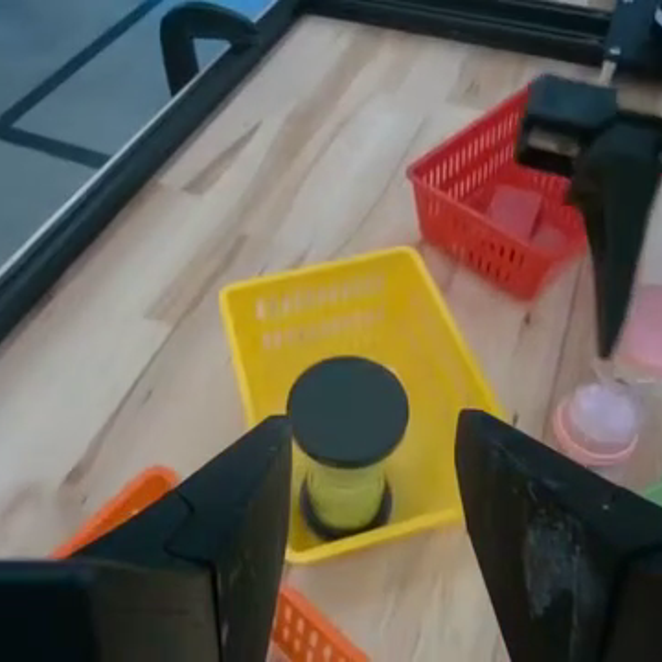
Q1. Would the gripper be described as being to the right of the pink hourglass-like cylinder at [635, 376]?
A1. nope

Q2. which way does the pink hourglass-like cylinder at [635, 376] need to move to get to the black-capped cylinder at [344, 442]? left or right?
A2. left

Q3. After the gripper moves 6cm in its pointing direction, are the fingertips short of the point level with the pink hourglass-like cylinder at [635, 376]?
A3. yep

